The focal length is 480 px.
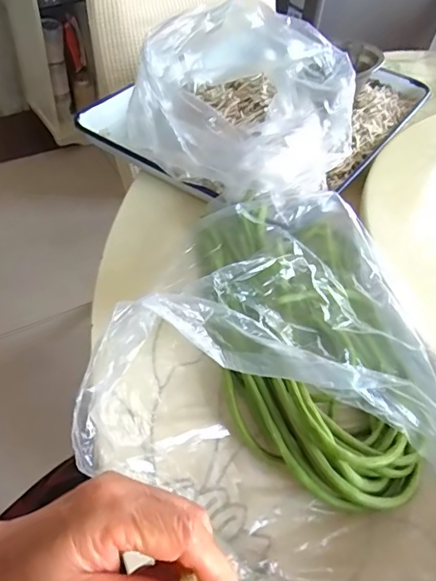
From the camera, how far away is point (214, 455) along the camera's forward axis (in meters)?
0.379

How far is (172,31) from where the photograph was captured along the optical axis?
0.511 meters

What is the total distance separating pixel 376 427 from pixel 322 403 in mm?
45

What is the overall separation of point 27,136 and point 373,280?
1.639m

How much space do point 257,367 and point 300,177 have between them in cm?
23.2

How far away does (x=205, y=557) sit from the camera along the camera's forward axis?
20.7 centimetres

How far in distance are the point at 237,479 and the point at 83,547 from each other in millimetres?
181

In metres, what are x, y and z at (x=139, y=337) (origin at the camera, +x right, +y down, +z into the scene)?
(-0.062, 0.038, 0.376)

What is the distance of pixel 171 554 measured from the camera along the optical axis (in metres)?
0.207

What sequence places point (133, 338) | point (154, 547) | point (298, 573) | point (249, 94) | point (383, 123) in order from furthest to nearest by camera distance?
point (383, 123) > point (249, 94) > point (133, 338) > point (298, 573) > point (154, 547)

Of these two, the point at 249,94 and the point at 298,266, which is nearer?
the point at 298,266

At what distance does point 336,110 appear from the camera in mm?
486

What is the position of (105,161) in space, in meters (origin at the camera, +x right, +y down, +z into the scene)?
(-0.399, -0.457, 1.672)

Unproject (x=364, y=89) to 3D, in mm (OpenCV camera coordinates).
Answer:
(226, -311, 744)

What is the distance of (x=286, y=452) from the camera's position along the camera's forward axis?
1.162ft

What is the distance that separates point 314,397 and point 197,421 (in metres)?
0.099

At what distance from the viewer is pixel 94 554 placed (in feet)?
0.681

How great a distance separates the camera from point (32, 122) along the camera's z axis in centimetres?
175.5

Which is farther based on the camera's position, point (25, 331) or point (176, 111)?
point (25, 331)

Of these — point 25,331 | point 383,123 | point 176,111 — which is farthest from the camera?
point 25,331

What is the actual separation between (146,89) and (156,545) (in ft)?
1.508

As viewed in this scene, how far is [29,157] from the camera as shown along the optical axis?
5.584 feet

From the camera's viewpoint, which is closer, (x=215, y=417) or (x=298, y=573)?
(x=298, y=573)
